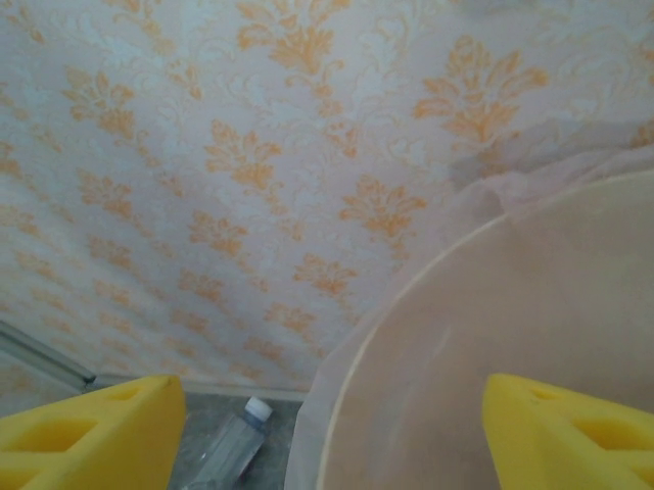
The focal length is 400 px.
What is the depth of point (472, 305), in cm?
20.5
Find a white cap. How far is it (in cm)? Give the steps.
Pixel: (258, 408)
Edge pixels: (247, 401), (268, 415)
Size in the image = √((268 - 247)² + (415 - 401)²) = 25 px
True size ≈ 3.2 cm
Depth = focal length · true size / size in the image = 400 · 3.2 / 25 = 51.2 cm
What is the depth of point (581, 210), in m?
0.192
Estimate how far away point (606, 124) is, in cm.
18.4
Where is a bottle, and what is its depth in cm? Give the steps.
Pixel: (228, 456)
Edge pixels: (216, 440), (249, 462)
Size in the image = √((249 - 216)² + (462 - 440)²) = 40 px
True size ≈ 4.7 cm
Depth = focal length · true size / size in the image = 400 · 4.7 / 40 = 47.0 cm
